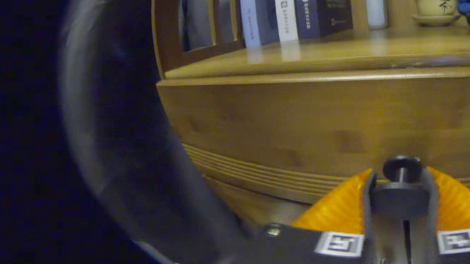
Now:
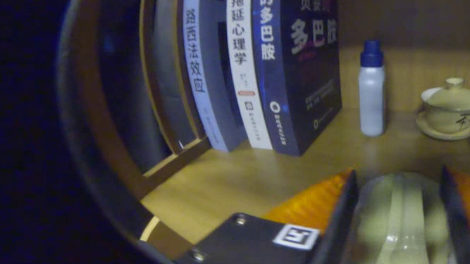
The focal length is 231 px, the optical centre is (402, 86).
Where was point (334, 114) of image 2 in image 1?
[346, 26]
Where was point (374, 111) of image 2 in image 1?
[378, 8]
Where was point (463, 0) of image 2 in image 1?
out of view
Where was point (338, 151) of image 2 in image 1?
[350, 34]
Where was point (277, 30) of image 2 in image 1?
out of view
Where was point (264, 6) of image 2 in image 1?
out of view
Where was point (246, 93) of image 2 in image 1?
out of view
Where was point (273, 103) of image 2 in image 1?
out of view
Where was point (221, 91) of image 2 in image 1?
out of view
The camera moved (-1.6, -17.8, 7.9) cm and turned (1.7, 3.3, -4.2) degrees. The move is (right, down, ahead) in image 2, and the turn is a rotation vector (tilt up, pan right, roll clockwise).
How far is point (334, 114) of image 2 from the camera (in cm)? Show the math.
Same point in image 1: (346, 26)
Lens distortion: too large to triangulate
Depth ≈ 34.7 cm
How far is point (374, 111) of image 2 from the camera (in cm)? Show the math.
Same point in image 1: (378, 8)
Lens distortion: too large to triangulate
Depth ≈ 28.4 cm
